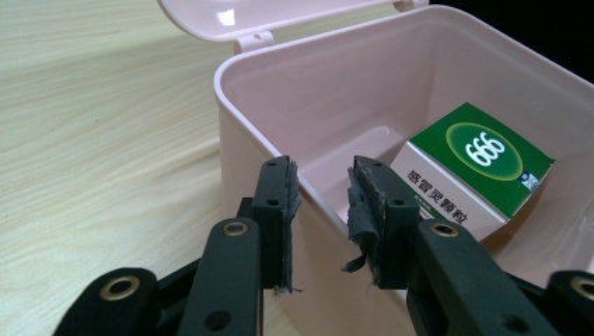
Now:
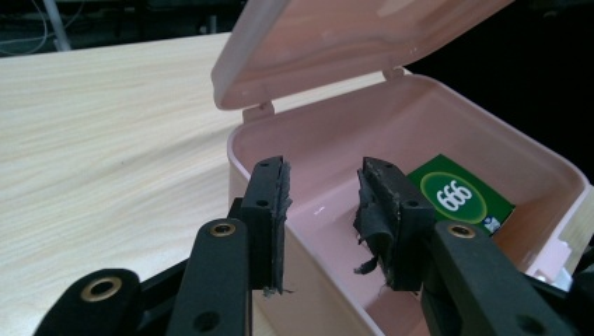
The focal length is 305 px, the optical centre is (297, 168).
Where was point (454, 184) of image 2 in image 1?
[484, 136]
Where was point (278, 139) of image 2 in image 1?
[278, 82]
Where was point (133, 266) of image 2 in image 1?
[115, 238]
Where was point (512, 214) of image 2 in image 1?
[550, 170]
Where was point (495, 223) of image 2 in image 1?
[533, 179]
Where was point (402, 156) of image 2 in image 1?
[422, 105]
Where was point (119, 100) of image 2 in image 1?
[90, 48]
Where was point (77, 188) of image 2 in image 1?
[44, 150]
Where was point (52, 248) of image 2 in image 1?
[17, 219]
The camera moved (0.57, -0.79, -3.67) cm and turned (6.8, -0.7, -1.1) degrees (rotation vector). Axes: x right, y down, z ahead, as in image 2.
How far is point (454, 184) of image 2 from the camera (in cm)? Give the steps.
Same point in image 1: (484, 136)
Lens distortion: small
Corrected for the turn = (484, 136) rotated by (-6.8, 0.7, 1.1) degrees = (489, 176)
Disparity in x = 489 − 454 = 35 px
Pixels from centre = 489 − 297 = 192 px
Depth = (focal length × move right − pixels from centre × move ahead) / disparity = (305 × 0.57 − 192 × (-3.67)) / 35 = (173.85 − (-704.64)) / 35 = 878.49 / 35 = 25.1 cm
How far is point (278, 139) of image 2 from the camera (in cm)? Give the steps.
Same point in image 1: (278, 82)
Lens distortion: small
Corrected for the turn = (278, 82) rotated by (-6.8, 0.7, 1.1) degrees = (283, 120)
Disparity in y = 120 − 139 = -19 px
Pixels from centre = 120 − 168 = -48 px
Depth = (focal length × move down − pixels from centre × move ahead) / disparity = (305 × (-0.79) − (-48) × (-3.67)) / (-19) = (-240.95 − 176.16) / (-19) = -417.11 / (-19) = 22.0 cm
